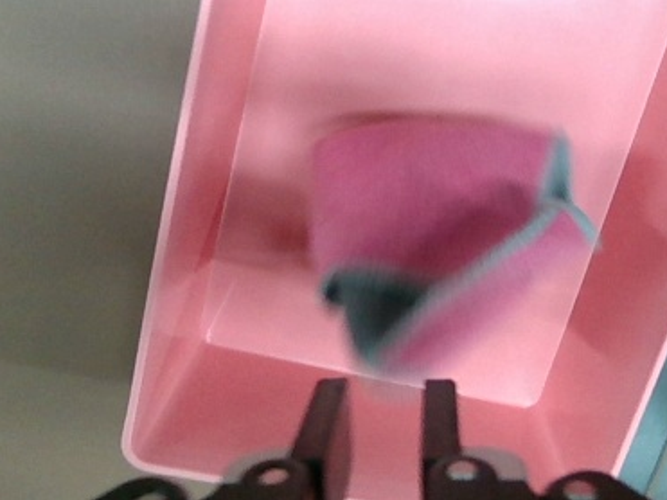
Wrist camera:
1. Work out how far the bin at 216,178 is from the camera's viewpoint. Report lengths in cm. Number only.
36.1
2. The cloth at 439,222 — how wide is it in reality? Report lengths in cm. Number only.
14.8
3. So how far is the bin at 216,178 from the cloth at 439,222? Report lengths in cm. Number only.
11.9
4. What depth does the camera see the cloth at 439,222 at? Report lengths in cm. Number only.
34.3
